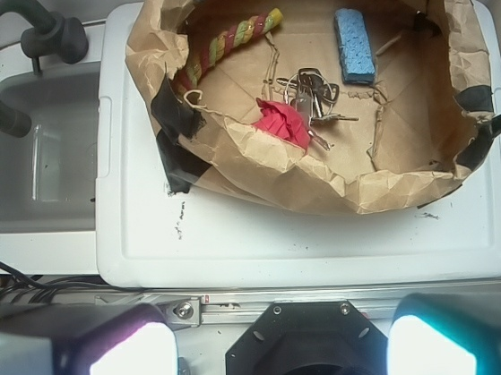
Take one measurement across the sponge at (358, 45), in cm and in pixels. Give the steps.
True size ≈ 3.0 cm
Endpoints: (338, 49), (370, 44)
Size in pixels = √((370 - 338)² + (49 - 44)²) = 32 px
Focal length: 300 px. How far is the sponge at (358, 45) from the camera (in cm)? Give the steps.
Distance = focal length · true size / size in pixels = 300 · 3.0 / 32 = 28.1 cm
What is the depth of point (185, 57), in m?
0.201
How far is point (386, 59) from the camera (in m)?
0.289
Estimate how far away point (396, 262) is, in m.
0.280
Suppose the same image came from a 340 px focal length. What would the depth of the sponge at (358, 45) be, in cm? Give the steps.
Distance = focal length · true size / size in pixels = 340 · 3.0 / 32 = 31.9 cm
